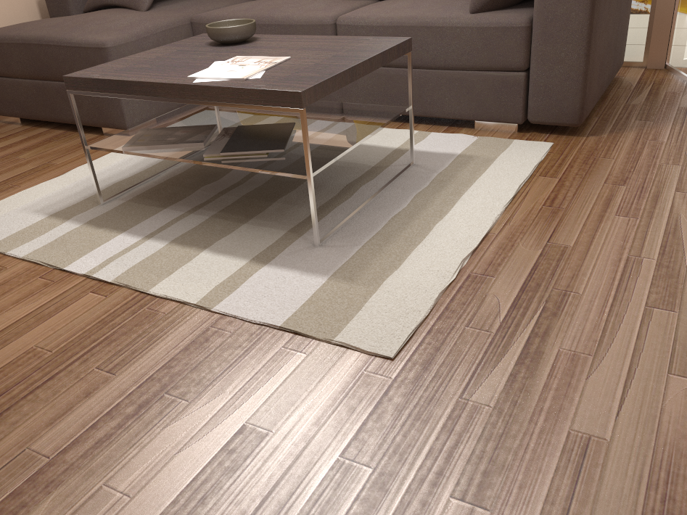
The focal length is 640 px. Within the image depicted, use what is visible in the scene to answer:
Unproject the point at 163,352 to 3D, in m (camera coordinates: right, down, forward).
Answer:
(-0.51, 0.27, 1.81)

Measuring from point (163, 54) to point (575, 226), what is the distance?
1.83 meters

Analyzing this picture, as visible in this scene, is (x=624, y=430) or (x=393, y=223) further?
(x=393, y=223)

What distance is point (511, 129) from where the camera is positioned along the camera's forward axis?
3211mm

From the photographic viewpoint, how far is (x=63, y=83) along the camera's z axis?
12.0ft

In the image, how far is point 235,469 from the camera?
1.40 meters

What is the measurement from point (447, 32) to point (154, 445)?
241 cm

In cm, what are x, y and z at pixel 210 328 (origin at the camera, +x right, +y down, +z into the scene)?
(-39, 21, 189)

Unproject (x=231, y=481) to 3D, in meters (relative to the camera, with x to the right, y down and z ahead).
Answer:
(-0.24, 0.48, 1.37)

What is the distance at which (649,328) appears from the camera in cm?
173

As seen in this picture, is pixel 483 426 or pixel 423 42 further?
pixel 423 42

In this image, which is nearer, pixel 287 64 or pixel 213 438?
pixel 213 438

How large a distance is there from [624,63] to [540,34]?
1564mm

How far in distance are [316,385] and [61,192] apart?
190cm

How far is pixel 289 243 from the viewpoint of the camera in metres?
2.32

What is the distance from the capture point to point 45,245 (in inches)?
96.9

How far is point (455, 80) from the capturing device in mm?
3204

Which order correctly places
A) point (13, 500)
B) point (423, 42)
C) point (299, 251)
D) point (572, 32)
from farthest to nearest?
1. point (423, 42)
2. point (572, 32)
3. point (299, 251)
4. point (13, 500)

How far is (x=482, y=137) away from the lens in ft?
10.4

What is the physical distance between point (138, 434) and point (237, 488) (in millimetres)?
320

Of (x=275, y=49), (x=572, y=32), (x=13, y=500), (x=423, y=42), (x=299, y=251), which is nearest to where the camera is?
(x=13, y=500)

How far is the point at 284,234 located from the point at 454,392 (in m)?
1.04

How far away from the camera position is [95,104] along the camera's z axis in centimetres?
362
